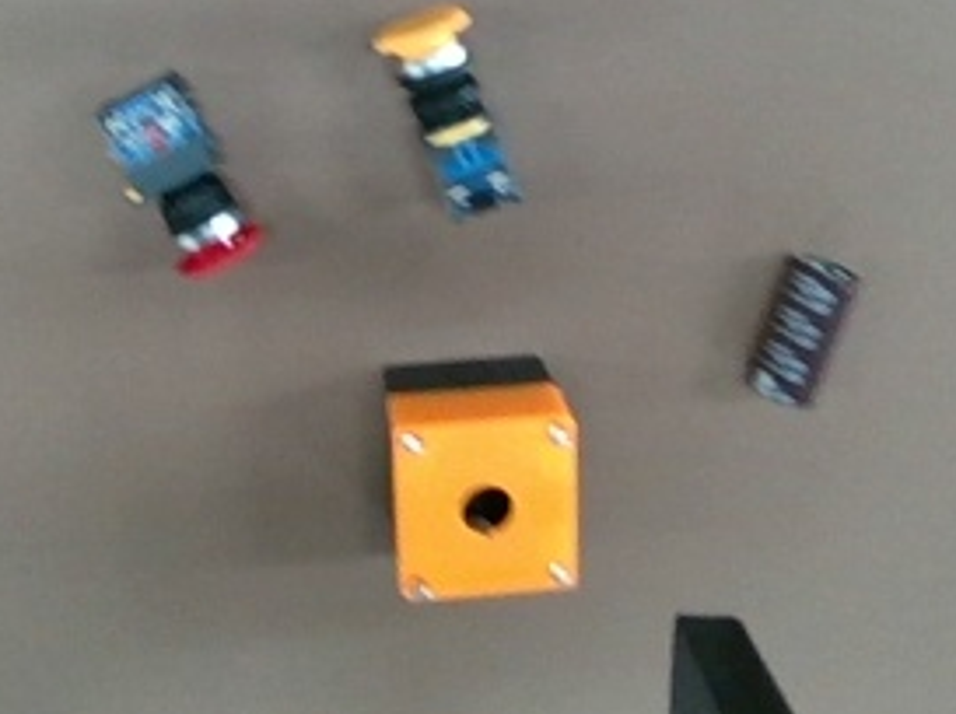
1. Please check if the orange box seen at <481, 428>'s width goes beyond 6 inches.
no
